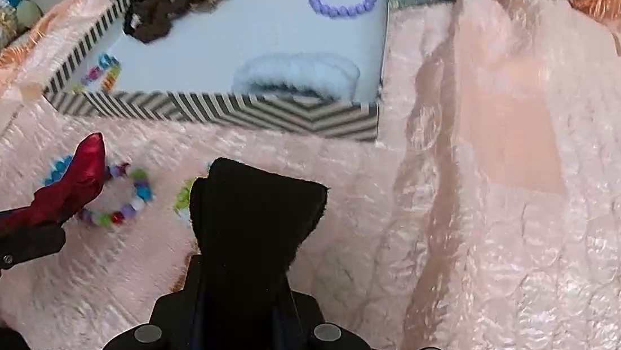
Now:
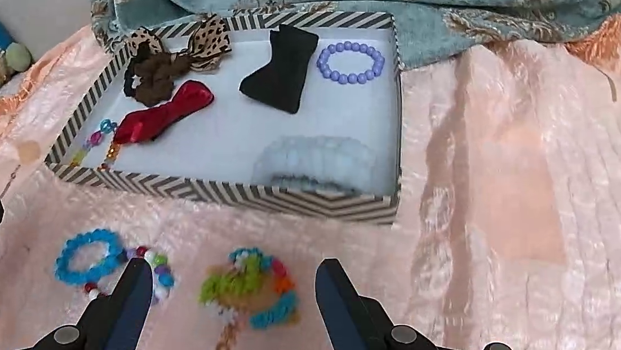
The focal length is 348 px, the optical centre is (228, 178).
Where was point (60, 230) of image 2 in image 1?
[52, 155]
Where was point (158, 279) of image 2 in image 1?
[136, 192]
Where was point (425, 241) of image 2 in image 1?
[410, 158]
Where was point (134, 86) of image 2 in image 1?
[133, 24]
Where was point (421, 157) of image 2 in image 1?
[409, 82]
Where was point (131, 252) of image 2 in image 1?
[115, 169]
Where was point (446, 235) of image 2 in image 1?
[431, 152]
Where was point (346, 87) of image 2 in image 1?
[337, 20]
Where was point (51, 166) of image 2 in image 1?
[48, 97]
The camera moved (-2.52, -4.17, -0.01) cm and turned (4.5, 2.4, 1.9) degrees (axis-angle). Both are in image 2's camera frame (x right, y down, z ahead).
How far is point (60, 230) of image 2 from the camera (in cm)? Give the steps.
In image 1: (52, 155)
Lens distortion: too large to triangulate
Depth by eye ~ 30.5 cm
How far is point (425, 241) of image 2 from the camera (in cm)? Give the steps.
In image 1: (410, 158)
Lens distortion: too large to triangulate
Depth by eye ~ 20.1 cm
